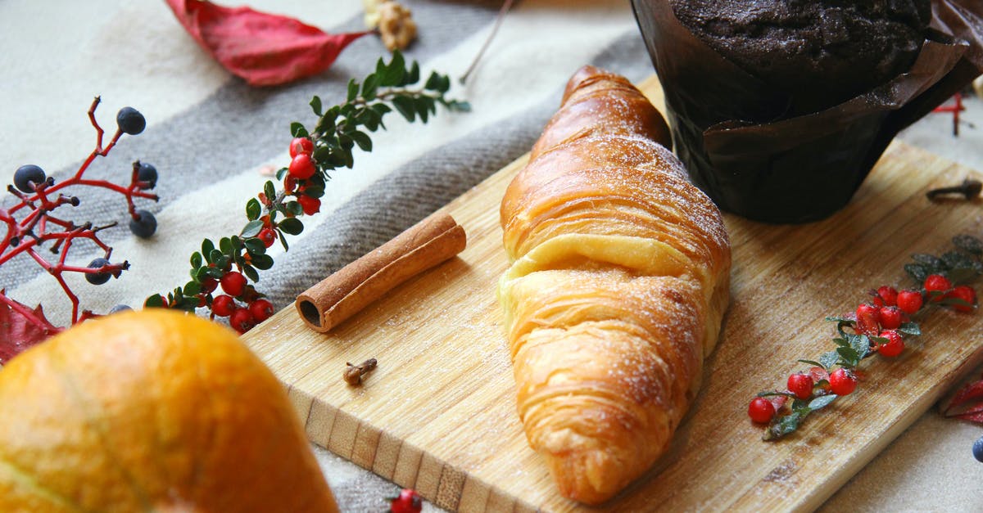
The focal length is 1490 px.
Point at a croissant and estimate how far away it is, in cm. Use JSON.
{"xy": [608, 288], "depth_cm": 44.3}
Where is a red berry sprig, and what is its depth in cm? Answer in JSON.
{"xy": [301, 190], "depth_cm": 49.6}
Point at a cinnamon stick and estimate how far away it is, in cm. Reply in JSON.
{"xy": [380, 270], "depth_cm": 49.1}
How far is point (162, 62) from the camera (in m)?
0.620
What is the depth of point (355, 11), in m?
0.671
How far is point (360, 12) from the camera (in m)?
0.669
